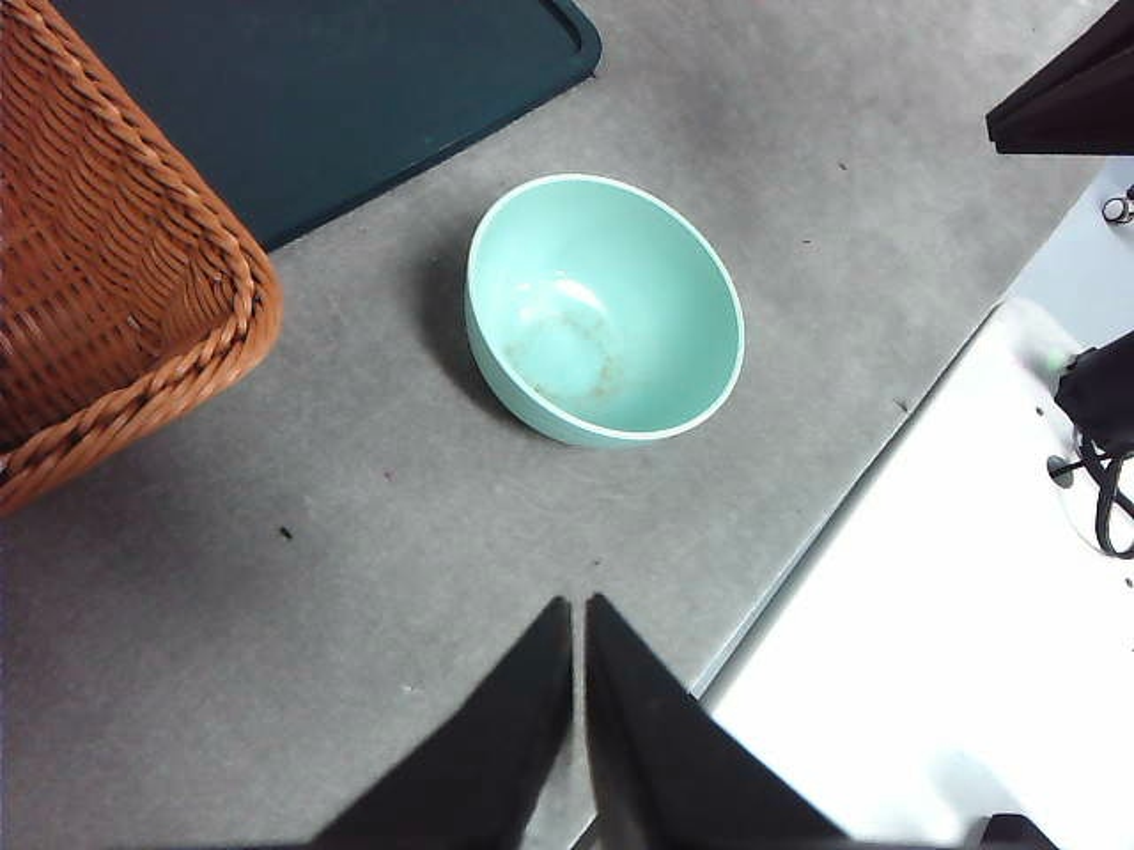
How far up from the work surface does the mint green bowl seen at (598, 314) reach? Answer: Around 0.049 meters
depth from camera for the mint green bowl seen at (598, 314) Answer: Around 0.384 meters
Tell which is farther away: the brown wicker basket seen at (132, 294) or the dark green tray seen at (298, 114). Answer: The dark green tray
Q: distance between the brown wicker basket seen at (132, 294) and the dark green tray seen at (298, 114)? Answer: Around 0.121 meters
